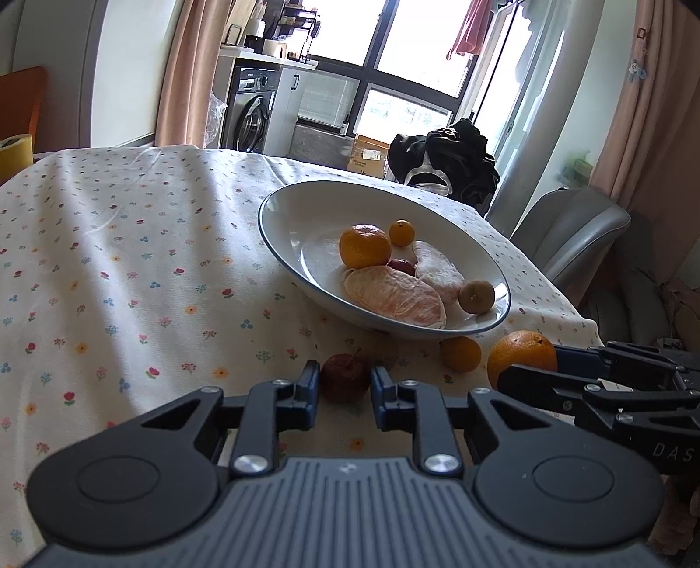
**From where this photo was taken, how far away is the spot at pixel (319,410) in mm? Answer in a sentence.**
The spot at pixel (319,410) appears at a camera distance of 156 mm.

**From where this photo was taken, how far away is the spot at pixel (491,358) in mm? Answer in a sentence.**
The spot at pixel (491,358) appears at a camera distance of 161 mm.

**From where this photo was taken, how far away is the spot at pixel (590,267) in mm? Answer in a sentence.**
The spot at pixel (590,267) appears at a camera distance of 1011 mm.

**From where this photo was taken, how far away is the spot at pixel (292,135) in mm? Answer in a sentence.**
The spot at pixel (292,135) appears at a camera distance of 2525 mm.

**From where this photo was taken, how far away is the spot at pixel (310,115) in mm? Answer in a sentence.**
The spot at pixel (310,115) appears at a camera distance of 2524 mm.

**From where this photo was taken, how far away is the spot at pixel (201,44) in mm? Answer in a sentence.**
The spot at pixel (201,44) appears at a camera distance of 802 mm.

